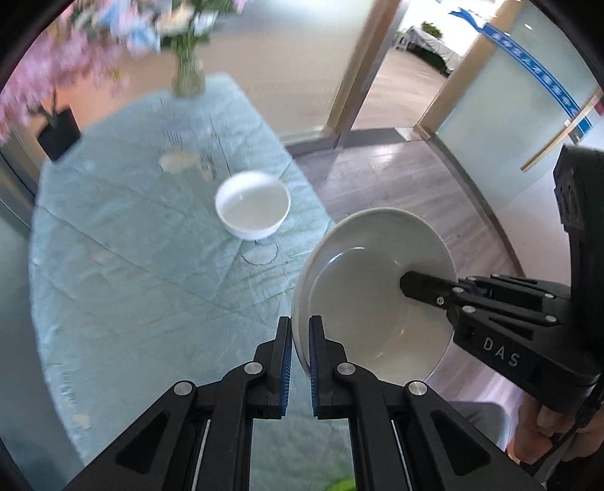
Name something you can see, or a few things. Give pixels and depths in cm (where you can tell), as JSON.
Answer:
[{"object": "blue quilted cloth", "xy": [132, 264], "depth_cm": 29.9}, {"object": "black pot", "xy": [59, 130]}, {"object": "wide white bowl", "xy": [378, 298], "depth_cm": 15.3}]

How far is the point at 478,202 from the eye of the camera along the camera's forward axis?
1.396m

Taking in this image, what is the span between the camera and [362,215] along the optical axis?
5.00 inches

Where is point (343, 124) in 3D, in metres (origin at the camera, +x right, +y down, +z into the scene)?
(0.219, -0.689, 1.039)

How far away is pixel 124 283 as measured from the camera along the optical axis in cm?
28.6

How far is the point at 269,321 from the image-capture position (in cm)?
31.1

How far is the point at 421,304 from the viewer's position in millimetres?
151

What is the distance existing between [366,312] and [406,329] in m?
0.035

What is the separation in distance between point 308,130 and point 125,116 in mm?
873

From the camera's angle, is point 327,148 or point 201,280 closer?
point 201,280

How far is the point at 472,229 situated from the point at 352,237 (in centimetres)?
159.1

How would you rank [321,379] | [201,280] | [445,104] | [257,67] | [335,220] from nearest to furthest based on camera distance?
[321,379], [201,280], [257,67], [335,220], [445,104]

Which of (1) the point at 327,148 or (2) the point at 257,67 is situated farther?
(1) the point at 327,148

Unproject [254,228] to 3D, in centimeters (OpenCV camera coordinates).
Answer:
(-6.7, -4.4, 33.1)

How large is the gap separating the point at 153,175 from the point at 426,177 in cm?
149.5

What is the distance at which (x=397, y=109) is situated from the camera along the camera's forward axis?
1.531 m

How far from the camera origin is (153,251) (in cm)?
31.5

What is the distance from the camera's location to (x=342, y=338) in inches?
5.68
